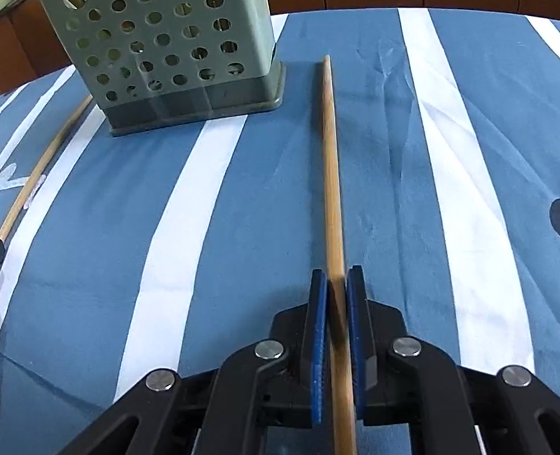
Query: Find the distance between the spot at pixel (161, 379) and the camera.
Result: Roughly 0.073 meters
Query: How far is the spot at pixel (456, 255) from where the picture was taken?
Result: Roughly 0.128 meters
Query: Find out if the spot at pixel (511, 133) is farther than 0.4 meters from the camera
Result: No
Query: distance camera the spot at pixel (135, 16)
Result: Roughly 0.157 meters
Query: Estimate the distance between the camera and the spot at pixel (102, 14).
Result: Roughly 0.155 meters
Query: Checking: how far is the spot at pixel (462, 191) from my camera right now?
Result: Roughly 0.144 meters
